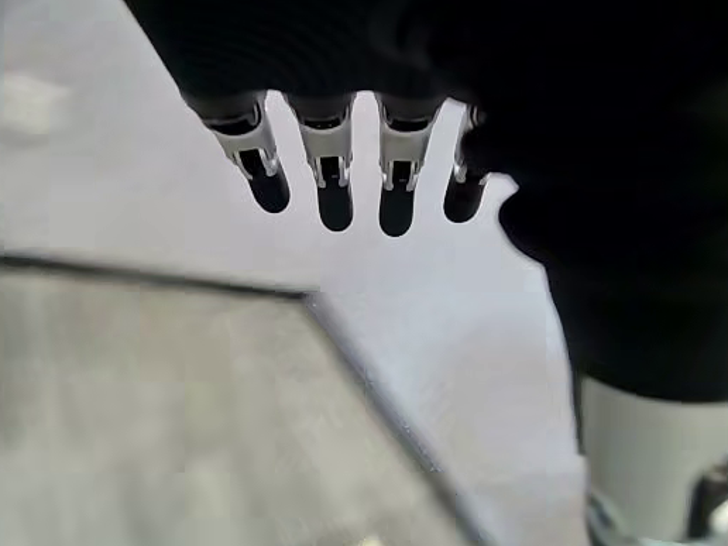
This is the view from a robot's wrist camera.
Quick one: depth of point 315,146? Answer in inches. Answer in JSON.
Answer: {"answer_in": 6.4}
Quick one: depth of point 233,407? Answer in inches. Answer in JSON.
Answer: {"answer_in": 31.7}
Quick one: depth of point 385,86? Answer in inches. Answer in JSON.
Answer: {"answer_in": 3.0}
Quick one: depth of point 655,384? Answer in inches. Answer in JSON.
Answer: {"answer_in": 3.7}
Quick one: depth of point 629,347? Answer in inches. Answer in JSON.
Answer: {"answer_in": 3.5}
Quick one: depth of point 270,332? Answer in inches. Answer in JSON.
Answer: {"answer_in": 40.2}
